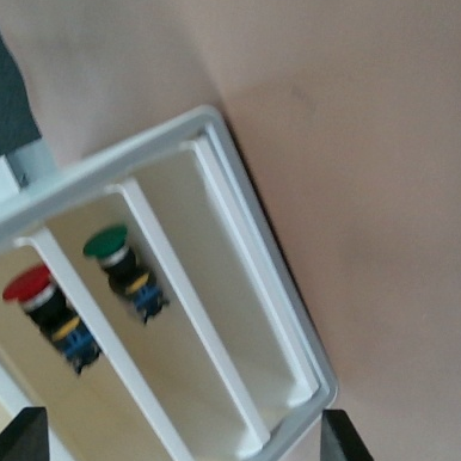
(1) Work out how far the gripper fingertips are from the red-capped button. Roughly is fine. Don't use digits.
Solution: Nineteen centimetres
